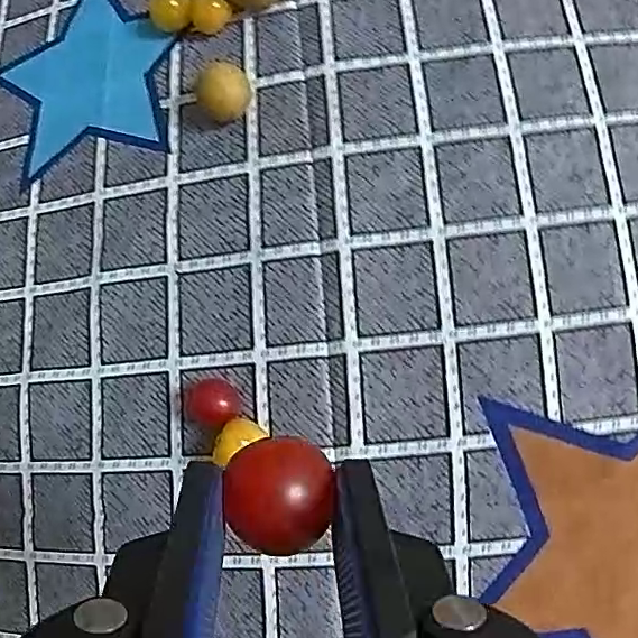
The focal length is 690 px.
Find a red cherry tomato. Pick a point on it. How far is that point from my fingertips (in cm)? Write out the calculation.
Where the fingertips would meet: at (279, 500), depth ≈ 12.9 cm
Red cherry tomato: at (275, 483), depth ≈ 11.1 cm
Forward = object depth - fingertip depth = 11.1 - 12.9 = -1.8 cm
Right of the fingertips ≈ -0.1 cm
Down from the fingertips ≈ -0.8 cm
Distance = √(forward² + right² + down²) = √((-1.8)² + (-0.1)² + (-0.8)²) = 2.0 cm
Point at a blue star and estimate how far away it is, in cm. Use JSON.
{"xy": [88, 83], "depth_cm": 34.6}
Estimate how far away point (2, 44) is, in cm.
37.2
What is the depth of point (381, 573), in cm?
8.3
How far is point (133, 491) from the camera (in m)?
0.293
